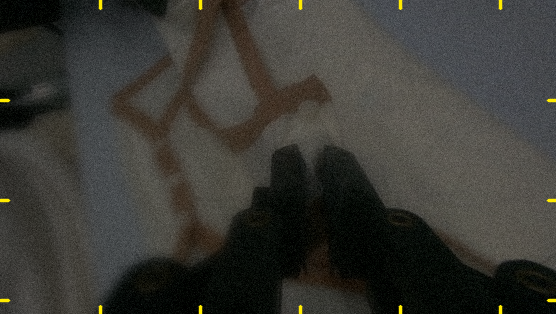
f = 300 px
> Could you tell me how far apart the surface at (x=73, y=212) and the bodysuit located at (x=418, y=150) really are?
approximately 232 mm
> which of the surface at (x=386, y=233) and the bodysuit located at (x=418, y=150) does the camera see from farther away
the bodysuit located at (x=418, y=150)
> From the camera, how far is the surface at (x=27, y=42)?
approximately 1279 mm
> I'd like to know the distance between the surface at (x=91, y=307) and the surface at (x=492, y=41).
approximately 329 mm
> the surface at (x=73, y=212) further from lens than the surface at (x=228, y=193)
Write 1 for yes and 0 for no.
1
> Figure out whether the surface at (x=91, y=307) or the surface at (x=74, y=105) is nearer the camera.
the surface at (x=91, y=307)
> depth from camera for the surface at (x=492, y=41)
approximately 229 mm
